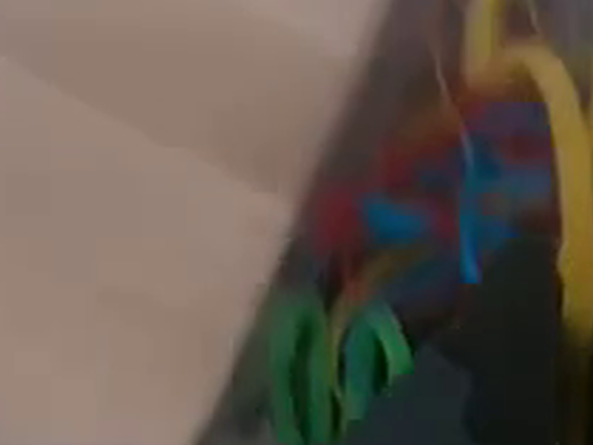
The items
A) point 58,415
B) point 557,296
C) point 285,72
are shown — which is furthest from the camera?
point 58,415

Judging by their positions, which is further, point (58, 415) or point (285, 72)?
point (58, 415)

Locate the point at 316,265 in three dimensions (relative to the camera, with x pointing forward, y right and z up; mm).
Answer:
(275, 7, -12)

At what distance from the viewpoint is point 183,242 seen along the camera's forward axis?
0.957 ft

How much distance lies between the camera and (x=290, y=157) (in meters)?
0.28

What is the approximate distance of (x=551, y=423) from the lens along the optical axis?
6.1 cm

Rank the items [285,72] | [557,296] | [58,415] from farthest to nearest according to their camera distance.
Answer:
1. [58,415]
2. [285,72]
3. [557,296]

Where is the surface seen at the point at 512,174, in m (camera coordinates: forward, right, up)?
(0.242, 0.058, 0.013)

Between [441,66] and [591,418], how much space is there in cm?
18.6

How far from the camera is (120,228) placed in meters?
0.30

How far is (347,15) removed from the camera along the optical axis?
0.27 m

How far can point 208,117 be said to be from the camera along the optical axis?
11.08 inches

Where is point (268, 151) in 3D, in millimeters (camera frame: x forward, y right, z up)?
(279, -8, 22)

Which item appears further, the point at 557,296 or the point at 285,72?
the point at 285,72

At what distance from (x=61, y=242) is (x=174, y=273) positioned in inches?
1.46

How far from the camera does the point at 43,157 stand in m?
0.30

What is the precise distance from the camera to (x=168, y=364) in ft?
0.99

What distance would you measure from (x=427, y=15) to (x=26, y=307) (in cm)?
15.5

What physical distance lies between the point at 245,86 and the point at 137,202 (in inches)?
1.95

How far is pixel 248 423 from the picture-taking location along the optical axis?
0.30 m

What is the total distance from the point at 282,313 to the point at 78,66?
0.10 metres
